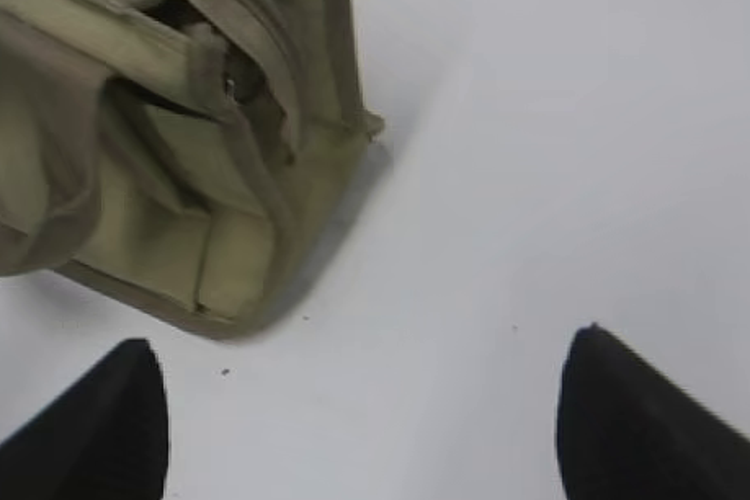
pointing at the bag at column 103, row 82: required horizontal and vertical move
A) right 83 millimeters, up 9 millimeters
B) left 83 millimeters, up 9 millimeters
B)

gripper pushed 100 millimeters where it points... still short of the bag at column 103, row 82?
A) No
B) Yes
B)

